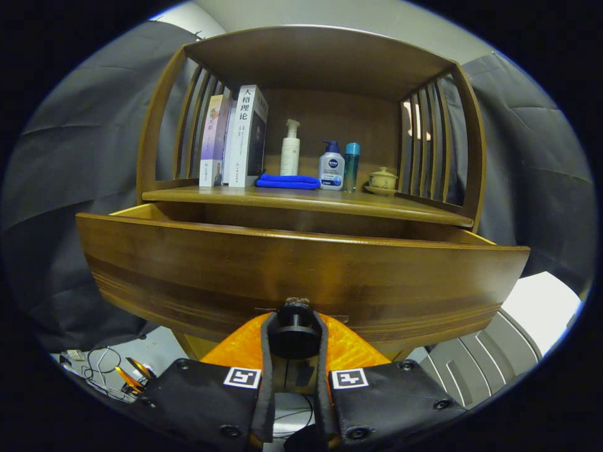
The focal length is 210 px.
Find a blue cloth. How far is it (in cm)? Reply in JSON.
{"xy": [302, 182], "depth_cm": 36.8}
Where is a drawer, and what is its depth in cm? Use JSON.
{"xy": [196, 264], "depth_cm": 14.2}
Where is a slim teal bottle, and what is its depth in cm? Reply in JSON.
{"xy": [352, 148], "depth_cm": 39.8}
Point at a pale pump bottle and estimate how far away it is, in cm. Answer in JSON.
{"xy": [291, 146], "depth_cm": 40.1}
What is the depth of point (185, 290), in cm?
15.1
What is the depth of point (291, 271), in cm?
14.1
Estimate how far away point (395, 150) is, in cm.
47.3
